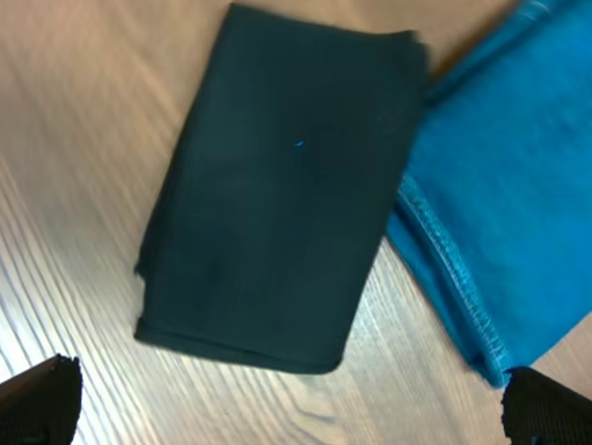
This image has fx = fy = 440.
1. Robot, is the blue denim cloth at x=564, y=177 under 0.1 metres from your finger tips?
No
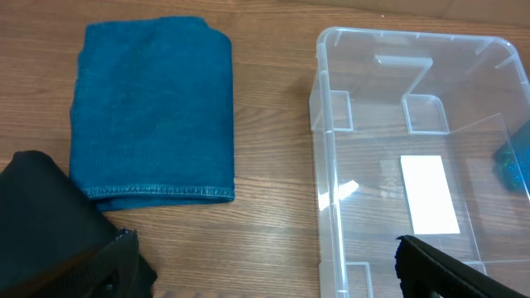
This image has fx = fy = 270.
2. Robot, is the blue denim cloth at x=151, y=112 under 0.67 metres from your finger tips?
Yes
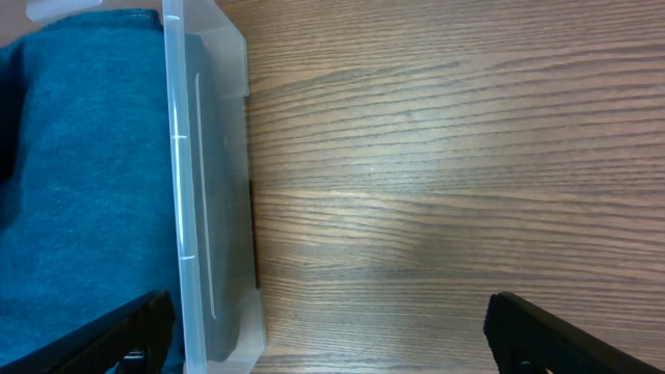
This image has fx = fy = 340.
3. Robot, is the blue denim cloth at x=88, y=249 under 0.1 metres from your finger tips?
No
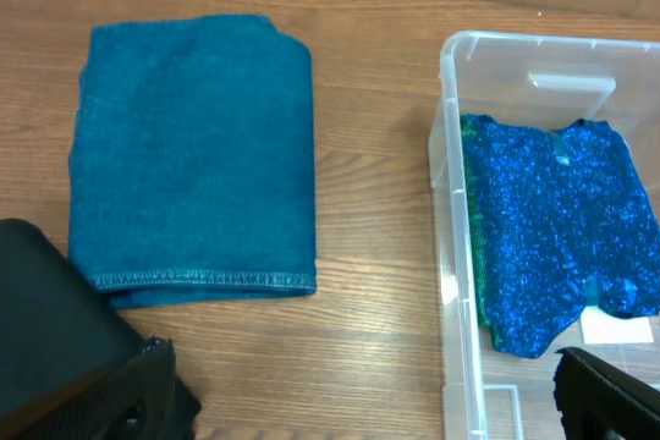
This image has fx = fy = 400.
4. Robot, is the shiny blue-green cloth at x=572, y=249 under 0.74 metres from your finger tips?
Yes
